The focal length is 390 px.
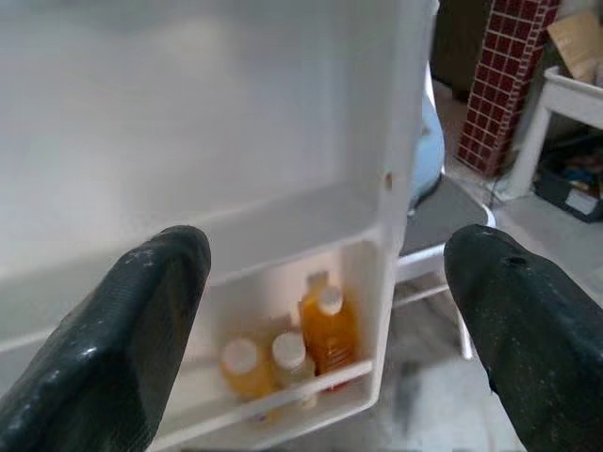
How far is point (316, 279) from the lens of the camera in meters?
0.462

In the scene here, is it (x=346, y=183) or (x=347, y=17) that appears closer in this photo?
(x=347, y=17)

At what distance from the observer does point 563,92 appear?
1014 mm

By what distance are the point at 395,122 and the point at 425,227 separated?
1.285 ft

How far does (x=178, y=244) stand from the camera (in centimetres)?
8.3

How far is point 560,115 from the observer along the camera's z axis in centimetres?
113.0

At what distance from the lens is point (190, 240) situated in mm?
90

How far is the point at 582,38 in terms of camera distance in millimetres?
1034

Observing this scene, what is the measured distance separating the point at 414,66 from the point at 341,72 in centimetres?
6.9

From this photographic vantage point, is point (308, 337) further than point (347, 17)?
Yes

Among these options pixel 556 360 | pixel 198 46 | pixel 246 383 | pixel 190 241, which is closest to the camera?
pixel 556 360

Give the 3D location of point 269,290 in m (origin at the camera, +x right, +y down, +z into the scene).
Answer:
(-0.040, 0.076, 0.451)

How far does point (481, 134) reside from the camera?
1.296m

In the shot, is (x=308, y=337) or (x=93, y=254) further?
(x=308, y=337)

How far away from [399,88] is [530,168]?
116.0 cm

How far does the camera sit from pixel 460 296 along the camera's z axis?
3.77 inches

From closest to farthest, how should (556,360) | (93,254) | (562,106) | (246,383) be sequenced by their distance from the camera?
(556,360), (93,254), (246,383), (562,106)

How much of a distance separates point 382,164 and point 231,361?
311 millimetres

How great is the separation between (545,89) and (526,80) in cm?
7.4

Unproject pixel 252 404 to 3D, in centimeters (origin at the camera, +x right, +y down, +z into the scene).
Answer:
(-6.4, 22.4, 47.8)

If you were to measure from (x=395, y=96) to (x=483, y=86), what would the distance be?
45.45 inches

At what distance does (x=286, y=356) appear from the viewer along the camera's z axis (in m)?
0.479

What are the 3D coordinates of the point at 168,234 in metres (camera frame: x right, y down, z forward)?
(-0.031, 0.002, 0.088)
